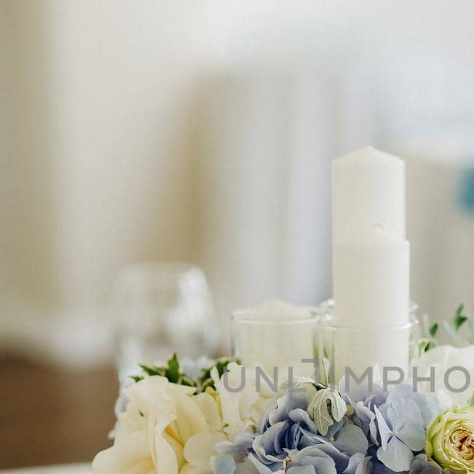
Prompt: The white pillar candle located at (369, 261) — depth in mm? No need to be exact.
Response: 1068

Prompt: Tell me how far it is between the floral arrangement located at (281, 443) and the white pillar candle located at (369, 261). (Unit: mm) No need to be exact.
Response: 115

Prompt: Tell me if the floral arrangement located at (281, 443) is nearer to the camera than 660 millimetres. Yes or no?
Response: no

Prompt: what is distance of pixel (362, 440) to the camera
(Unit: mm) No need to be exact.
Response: 1031

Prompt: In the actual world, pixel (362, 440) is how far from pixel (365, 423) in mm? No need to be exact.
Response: 9

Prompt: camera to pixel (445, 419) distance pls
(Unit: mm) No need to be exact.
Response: 1025

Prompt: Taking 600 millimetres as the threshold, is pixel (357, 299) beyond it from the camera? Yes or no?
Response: yes

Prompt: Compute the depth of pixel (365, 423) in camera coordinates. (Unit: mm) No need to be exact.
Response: 1031

